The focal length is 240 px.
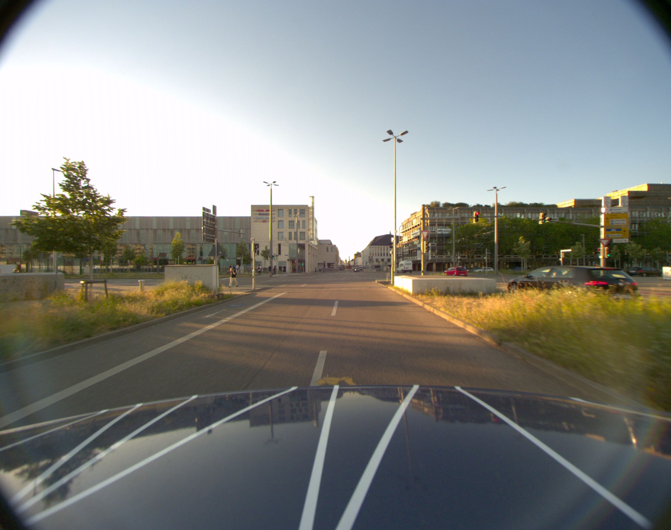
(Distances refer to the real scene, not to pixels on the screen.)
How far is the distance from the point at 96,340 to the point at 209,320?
2693mm

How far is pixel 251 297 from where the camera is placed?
12.9 meters

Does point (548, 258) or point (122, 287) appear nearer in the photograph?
point (122, 287)

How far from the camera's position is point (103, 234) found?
10120 mm

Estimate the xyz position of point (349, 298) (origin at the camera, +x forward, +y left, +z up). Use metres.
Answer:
(11.60, -0.63, -1.51)

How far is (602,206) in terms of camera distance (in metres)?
20.7

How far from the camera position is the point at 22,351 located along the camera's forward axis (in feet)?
14.2

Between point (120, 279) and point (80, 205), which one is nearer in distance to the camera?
point (80, 205)

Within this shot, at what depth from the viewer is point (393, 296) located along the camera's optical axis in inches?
470

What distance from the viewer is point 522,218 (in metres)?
68.7

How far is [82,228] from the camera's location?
8673 millimetres

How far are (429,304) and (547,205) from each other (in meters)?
101

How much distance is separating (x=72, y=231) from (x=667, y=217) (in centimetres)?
12744

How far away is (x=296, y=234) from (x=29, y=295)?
6146 cm

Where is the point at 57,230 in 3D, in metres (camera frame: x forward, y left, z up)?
(8.60, 10.21, 1.36)

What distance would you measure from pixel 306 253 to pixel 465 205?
182 feet

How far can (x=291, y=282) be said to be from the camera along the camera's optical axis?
78.6ft

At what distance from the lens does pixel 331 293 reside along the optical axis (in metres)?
13.6

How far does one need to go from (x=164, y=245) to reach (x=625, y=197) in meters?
93.3

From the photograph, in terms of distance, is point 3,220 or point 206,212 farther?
point 3,220

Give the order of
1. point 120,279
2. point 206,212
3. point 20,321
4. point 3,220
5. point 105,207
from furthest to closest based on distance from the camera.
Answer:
point 3,220 > point 120,279 > point 206,212 > point 105,207 > point 20,321

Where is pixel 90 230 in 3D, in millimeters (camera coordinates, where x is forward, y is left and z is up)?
(9248, 9681, 1467)

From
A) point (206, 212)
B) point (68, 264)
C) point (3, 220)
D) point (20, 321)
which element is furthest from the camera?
point (3, 220)
